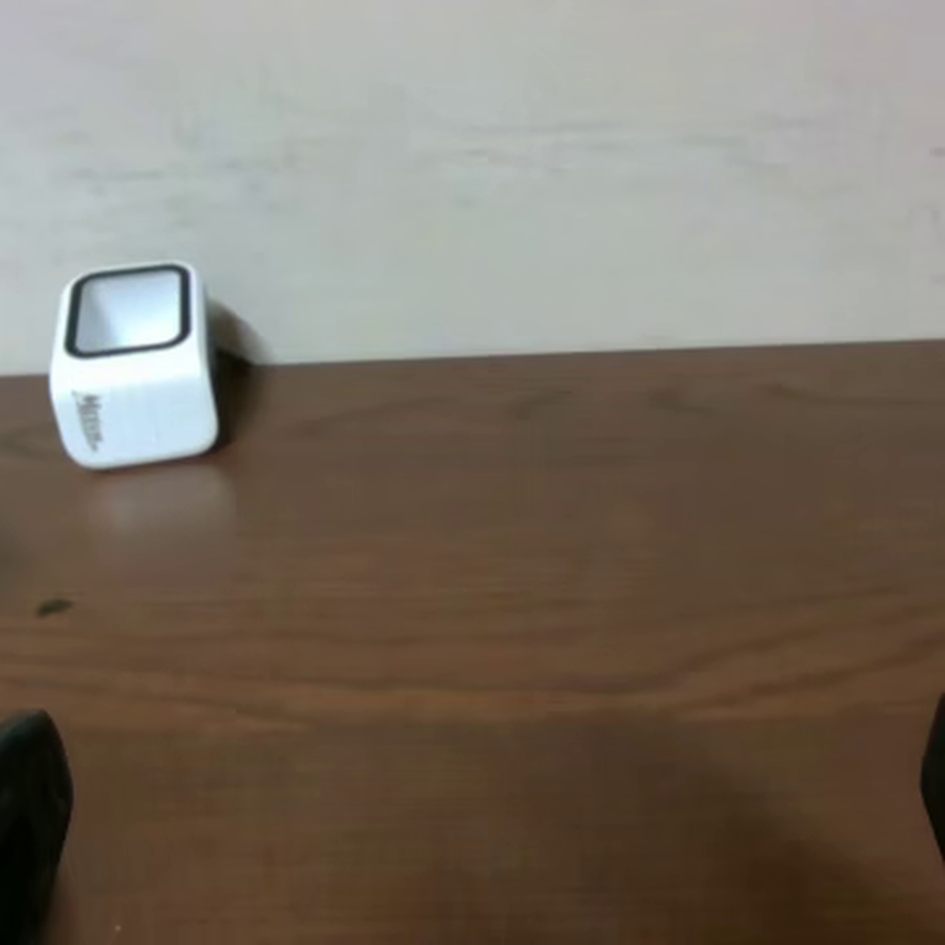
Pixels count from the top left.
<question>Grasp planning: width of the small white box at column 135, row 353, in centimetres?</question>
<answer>8.6 centimetres</answer>
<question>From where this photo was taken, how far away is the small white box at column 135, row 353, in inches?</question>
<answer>18.7 inches</answer>
